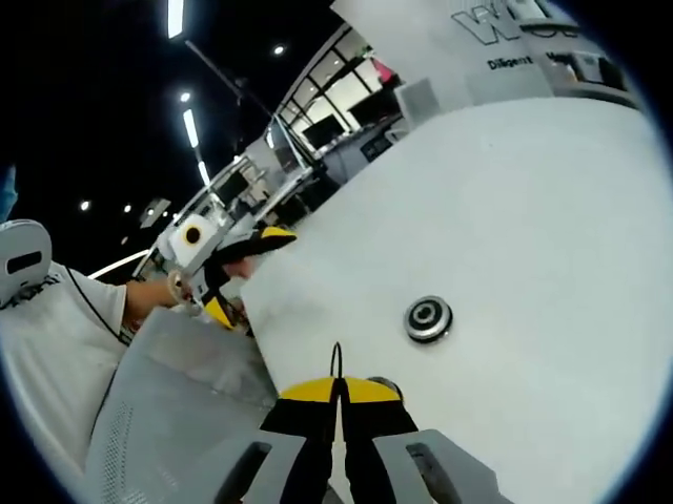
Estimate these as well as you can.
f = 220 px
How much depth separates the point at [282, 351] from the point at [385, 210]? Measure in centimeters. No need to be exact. 12 cm
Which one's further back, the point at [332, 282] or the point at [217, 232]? the point at [332, 282]
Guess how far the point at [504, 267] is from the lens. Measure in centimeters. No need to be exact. 17 cm
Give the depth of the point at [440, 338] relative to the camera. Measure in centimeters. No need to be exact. 17 cm
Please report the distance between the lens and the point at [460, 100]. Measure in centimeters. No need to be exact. 123 cm
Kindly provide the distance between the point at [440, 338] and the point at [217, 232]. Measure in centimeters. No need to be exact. 31 cm
